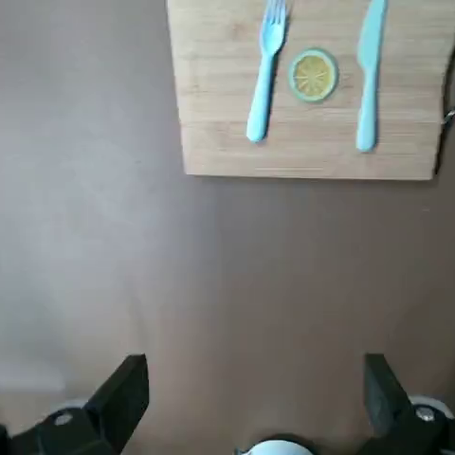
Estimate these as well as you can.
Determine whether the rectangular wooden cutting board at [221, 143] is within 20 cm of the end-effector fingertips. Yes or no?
no
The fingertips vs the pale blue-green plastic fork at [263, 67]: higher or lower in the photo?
In the photo, the fingertips appear lower than the pale blue-green plastic fork at [263, 67].
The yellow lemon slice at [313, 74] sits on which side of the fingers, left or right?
Right, as far as I can tell.
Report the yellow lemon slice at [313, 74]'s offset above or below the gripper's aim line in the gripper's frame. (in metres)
The TCP, moving up or down in the gripper's own frame to center on the yellow lemon slice at [313, 74], needs to go 0.208 m up.
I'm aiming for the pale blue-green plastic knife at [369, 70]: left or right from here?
Right.
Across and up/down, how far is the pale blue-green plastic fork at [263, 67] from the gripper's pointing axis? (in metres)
The sideways and vertical offset from the gripper's axis to the pale blue-green plastic fork at [263, 67] is 0.011 m to the left and 0.216 m up.
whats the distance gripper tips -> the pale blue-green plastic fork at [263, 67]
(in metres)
Close to 0.382 m.
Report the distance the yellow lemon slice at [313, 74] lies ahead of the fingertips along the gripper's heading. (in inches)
Something like 12.4 in.
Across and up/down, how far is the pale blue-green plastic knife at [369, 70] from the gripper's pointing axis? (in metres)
Aligning the claw with the pale blue-green plastic knife at [369, 70] in the gripper's own frame takes 0.115 m to the right and 0.210 m up.
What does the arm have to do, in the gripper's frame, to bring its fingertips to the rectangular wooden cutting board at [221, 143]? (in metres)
You'd move 0.070 m to the left, 0.129 m up and 0.352 m forward.
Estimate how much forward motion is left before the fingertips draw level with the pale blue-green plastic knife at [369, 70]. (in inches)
About 12.1 in along the axis.
